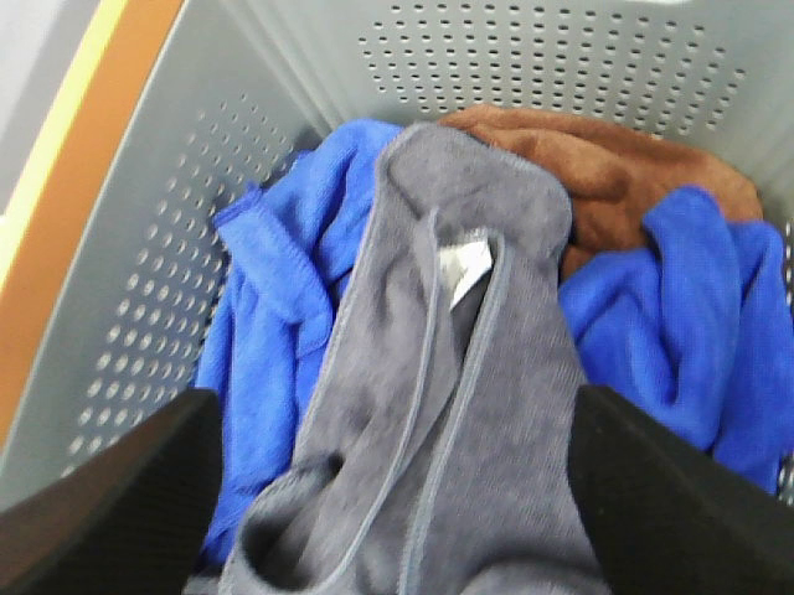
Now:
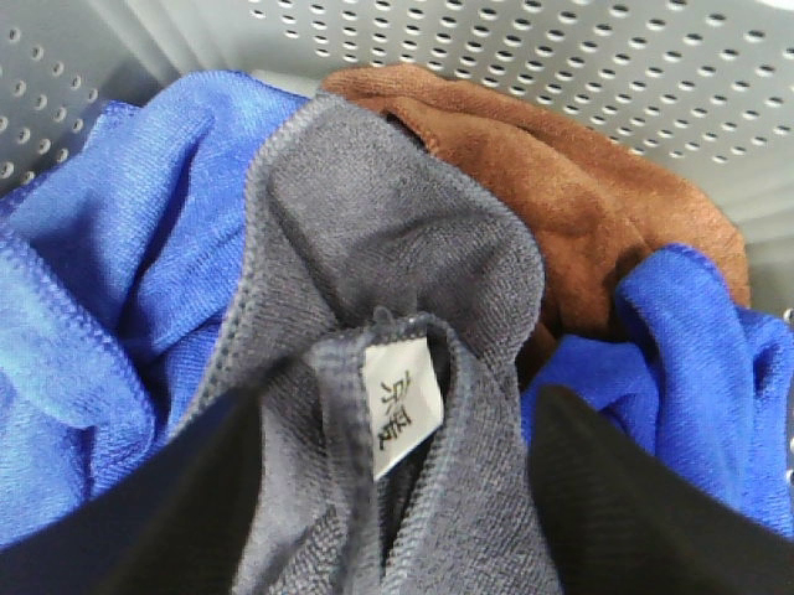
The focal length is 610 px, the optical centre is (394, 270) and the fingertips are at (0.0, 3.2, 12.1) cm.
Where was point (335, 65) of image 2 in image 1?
[435, 116]
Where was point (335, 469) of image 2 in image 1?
[429, 307]
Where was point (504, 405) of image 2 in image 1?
[539, 275]
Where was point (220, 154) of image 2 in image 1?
[362, 165]
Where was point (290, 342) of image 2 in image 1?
[402, 247]
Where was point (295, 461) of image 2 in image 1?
[409, 311]
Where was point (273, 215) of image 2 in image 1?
[391, 186]
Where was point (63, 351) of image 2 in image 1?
[283, 265]
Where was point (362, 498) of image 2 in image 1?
[443, 311]
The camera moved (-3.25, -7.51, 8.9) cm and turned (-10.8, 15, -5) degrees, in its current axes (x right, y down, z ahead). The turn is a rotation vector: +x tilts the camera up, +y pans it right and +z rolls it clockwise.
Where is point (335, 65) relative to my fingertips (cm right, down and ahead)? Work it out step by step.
In image 1: (435, 116)
Lens distortion: small
Without the rotation = (435, 116) rotated by (10.8, -15, 5) degrees = (291, -20)
Shift in y = -20 − 65 = -85 px
Pixels from centre = -20 − 270 = -290 px
Depth = (focal length × move down − pixels from centre × move ahead) ÷ shift = (610 × (-7.51) − (-290) × 8.9) ÷ (-85) = (-4581.1 − (-2581)) ÷ (-85) = -2000.1 ÷ (-85) = 23.5 cm
Right of the camera = (x − centre x) × depth ÷ focal length = (335 − 394) × 23.5 ÷ 610 = -2.3 cm
Down from the camera = (y − centre y) × depth ÷ focal length = (65 − 270) × 23.5 ÷ 610 = -7.9 cm
From the fingertips = (right, down, depth) − fingertips = (-2.3, -7.9, 23.5) − (0.0, 3.2, 12.1) = (-2.3, -11.1, 11.4) cm
Would closing now pinch that exact spot? no
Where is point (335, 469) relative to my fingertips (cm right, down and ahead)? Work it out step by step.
In image 1: (429, 307)
Lens distortion: small
Without the rotation = (429, 307) rotated by (10.8, -15, 5) degrees = (269, 186)
Shift in y = 186 − 469 = -283 px
Pixels from centre = 186 − 270 = -84 px
Depth = (focal length × move down − pixels from centre × move ahead) ÷ shift = (610 × (-7.51) − (-84) × 8.9) ÷ (-283) = (-4581.1 − (-747.6)) ÷ (-283) = -3833.5 ÷ (-283) = 13.5 cm
Right of the camera = (x − centre x) × depth ÷ focal length = (335 − 394) × 13.5 ÷ 610 = -1.3 cm
Down from the camera = (y − centre y) × depth ÷ focal length = (469 − 270) × 13.5 ÷ 610 = 4.4 cm
From the fingertips = (right, down, depth) − fingertips = (-1.3, 4.4, 13.5) − (0.0, 3.2, 12.1) = (-1.3, 1.2, 1.4) cm
Would closing now pinch that exact spot? maybe
